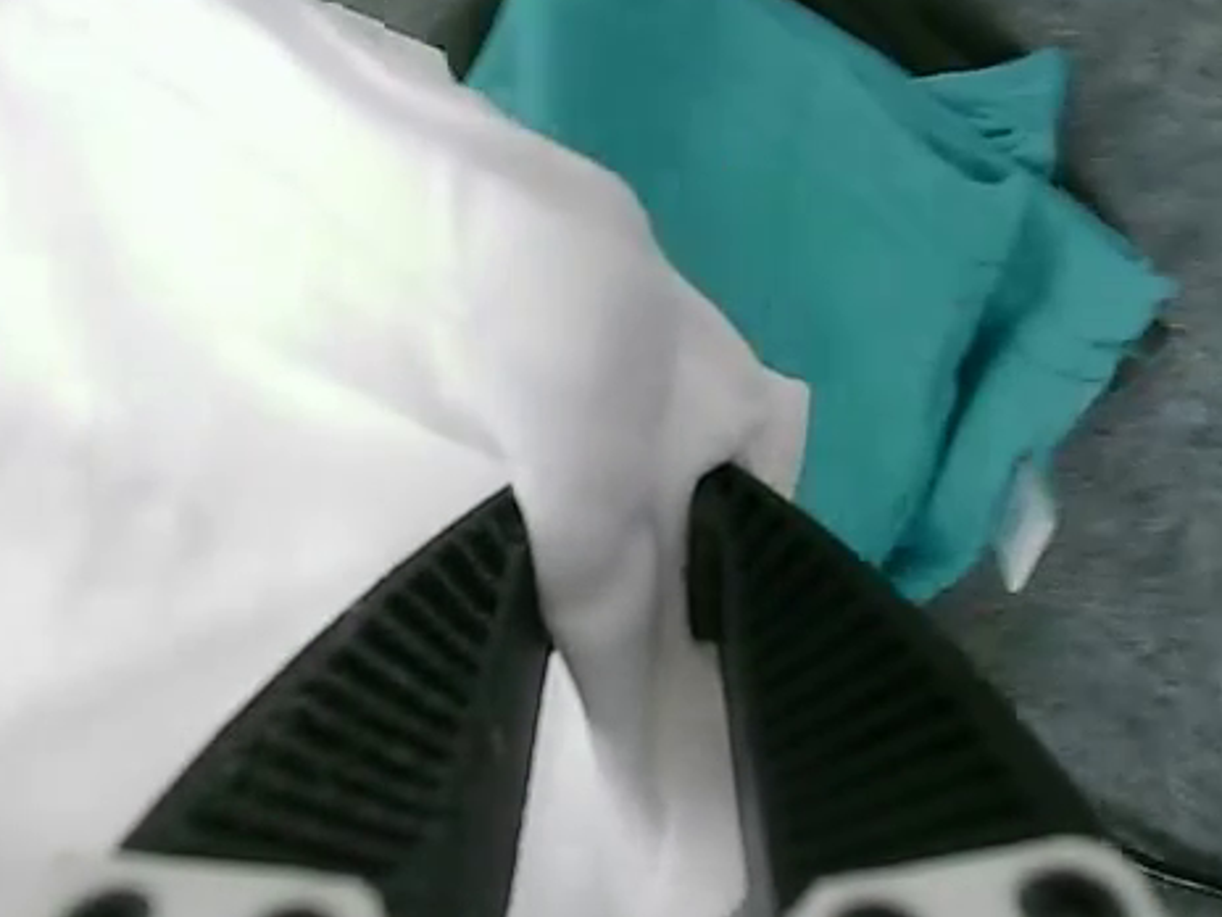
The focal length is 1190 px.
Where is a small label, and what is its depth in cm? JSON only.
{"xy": [1028, 520], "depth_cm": 24.9}
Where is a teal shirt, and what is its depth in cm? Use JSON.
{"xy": [875, 222], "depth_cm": 23.7}
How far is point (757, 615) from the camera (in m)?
0.109
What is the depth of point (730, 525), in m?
0.126
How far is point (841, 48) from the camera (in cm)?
23.8
